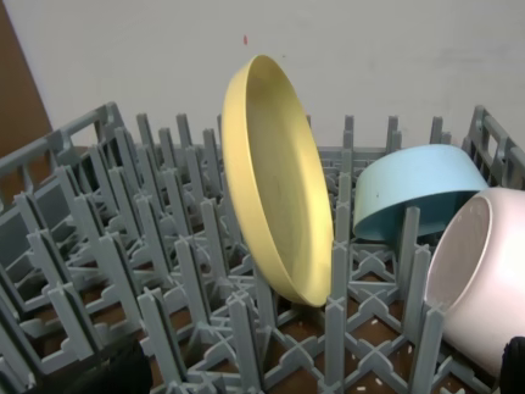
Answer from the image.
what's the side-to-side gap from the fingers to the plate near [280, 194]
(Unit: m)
left: 0.032
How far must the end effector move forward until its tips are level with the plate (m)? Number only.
0.234
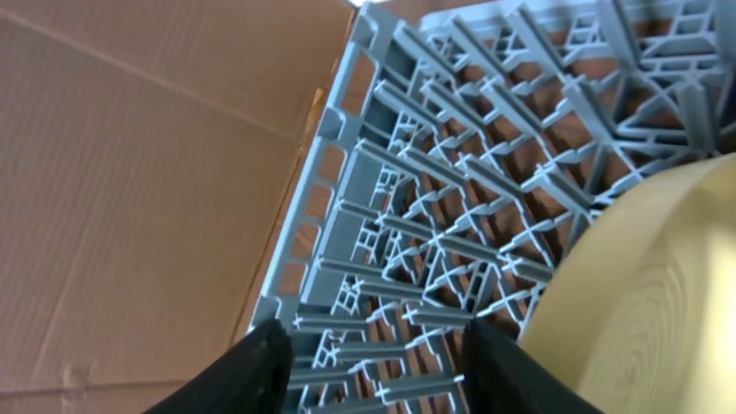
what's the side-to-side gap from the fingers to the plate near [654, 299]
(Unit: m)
right: 0.119
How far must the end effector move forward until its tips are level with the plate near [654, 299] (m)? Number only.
0.051
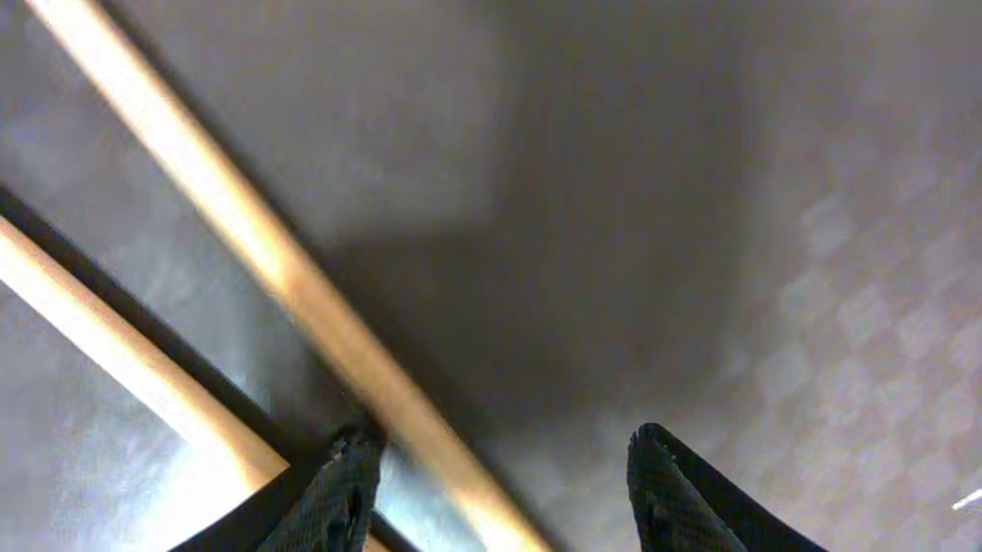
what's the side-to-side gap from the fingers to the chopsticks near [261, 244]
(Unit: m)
left: 0.042
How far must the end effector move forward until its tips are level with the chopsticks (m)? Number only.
0.014
